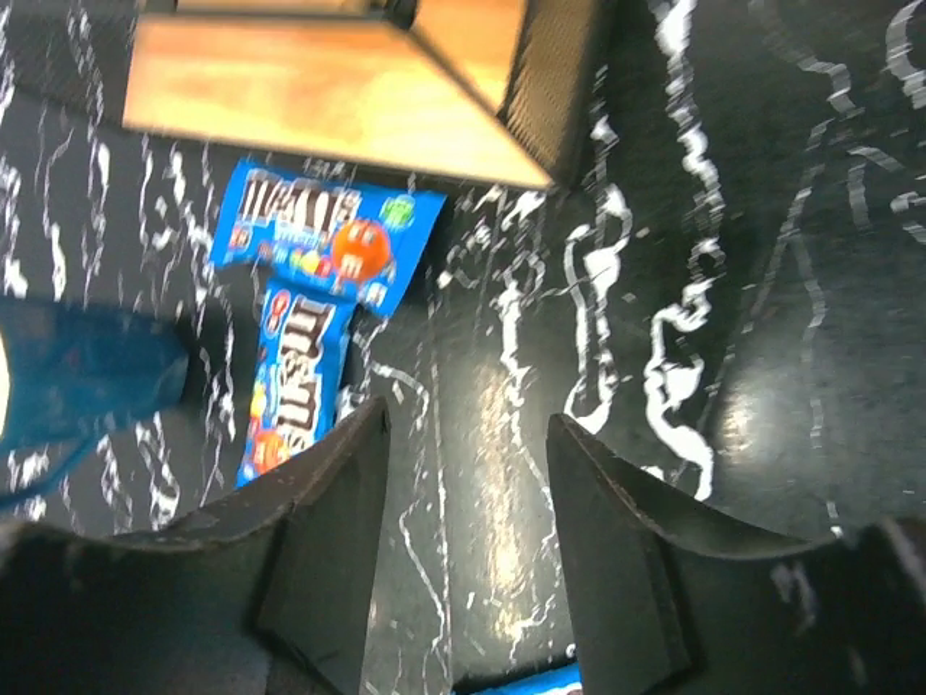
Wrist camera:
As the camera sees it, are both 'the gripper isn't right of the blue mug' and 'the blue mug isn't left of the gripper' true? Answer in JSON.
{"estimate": "no"}
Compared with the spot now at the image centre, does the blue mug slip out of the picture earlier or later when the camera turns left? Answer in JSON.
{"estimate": "later"}
